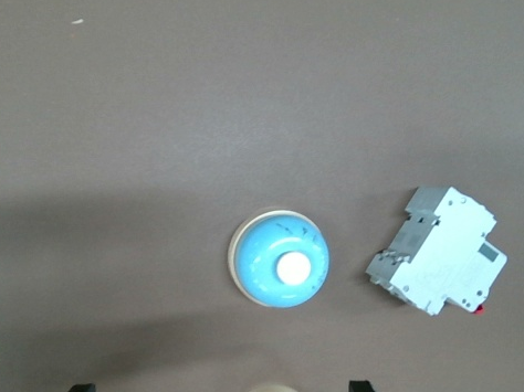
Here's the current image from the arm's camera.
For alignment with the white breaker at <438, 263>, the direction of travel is right.
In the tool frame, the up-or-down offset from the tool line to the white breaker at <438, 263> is 28 millimeters up.
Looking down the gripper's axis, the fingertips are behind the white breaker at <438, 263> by 114 millimeters.
